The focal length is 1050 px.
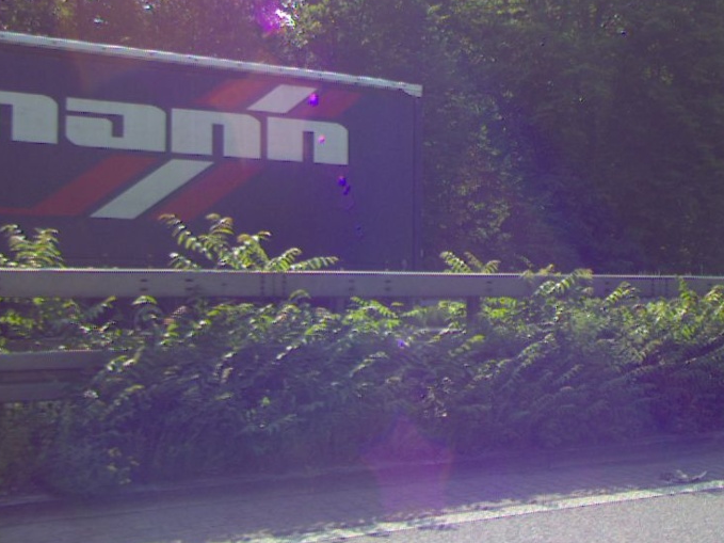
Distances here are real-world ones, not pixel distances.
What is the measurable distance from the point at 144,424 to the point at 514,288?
356cm

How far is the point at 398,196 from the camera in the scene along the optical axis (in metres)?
16.1

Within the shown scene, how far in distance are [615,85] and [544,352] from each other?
40.8 metres

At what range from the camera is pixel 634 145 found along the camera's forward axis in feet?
154

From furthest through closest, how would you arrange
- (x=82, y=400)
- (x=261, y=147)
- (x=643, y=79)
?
(x=643, y=79) → (x=261, y=147) → (x=82, y=400)

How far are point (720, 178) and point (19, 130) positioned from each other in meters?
37.2

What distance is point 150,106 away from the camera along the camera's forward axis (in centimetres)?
1411

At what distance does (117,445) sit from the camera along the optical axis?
6.36 metres

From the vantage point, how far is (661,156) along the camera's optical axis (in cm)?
4419

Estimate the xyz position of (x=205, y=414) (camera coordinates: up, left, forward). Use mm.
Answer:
(-877, 997, 6713)

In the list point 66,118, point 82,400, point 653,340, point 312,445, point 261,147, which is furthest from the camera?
point 261,147

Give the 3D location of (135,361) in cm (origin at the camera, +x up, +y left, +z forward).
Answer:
(-56, 148, 688)

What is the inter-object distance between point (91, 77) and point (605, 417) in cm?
840

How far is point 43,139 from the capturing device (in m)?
13.3

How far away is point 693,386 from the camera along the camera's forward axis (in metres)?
9.01

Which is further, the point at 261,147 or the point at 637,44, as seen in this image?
the point at 637,44

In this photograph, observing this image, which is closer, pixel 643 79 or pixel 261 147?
pixel 261 147

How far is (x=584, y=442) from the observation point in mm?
8057

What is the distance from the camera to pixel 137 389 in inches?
264

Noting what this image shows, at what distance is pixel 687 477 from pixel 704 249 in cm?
4092

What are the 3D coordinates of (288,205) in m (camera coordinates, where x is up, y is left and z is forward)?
(0.91, 1.05, 15.09)

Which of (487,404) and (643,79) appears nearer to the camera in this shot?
(487,404)

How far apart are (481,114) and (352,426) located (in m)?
10.2
